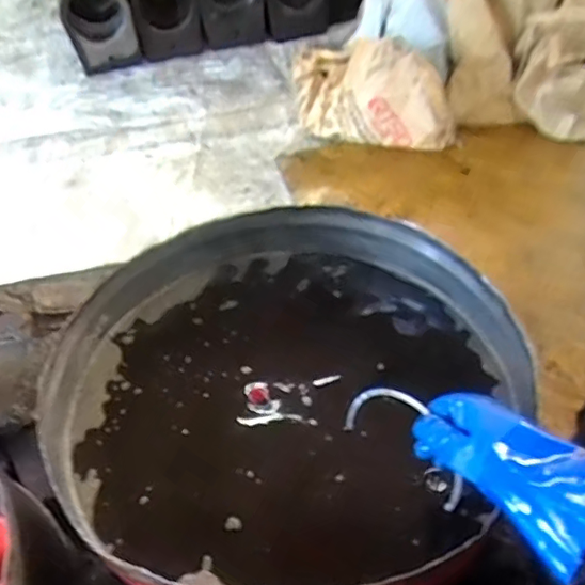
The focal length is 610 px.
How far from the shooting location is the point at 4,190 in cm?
153.3

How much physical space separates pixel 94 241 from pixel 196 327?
2.536ft

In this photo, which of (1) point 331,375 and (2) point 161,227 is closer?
(1) point 331,375

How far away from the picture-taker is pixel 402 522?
657 mm

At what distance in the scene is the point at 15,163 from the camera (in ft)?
5.217

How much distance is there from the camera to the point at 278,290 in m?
0.890

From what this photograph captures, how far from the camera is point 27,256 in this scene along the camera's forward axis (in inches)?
59.45

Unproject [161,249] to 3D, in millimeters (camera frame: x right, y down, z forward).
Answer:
(-210, -70, 974)

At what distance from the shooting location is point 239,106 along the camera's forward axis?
1833 mm

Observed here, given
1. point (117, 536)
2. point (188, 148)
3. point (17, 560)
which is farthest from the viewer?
point (188, 148)

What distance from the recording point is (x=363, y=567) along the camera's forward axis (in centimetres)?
62.9

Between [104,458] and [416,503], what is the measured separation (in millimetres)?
372

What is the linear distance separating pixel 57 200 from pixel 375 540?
4.013 ft

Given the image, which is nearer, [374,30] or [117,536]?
[117,536]

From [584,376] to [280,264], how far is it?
58.3cm

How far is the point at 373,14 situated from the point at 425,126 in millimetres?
834

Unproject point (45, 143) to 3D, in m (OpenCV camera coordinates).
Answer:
(-0.670, -0.404, 1.640)

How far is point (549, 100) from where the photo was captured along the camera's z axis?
58.18 inches

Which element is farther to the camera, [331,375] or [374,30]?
[374,30]

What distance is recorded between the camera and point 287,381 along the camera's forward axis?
0.801m

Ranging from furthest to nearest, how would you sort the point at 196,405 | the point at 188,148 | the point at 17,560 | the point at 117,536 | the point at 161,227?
the point at 188,148, the point at 161,227, the point at 196,405, the point at 117,536, the point at 17,560

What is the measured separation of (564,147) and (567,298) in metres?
0.589

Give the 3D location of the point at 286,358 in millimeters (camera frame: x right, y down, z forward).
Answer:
(-8, 89, 825)
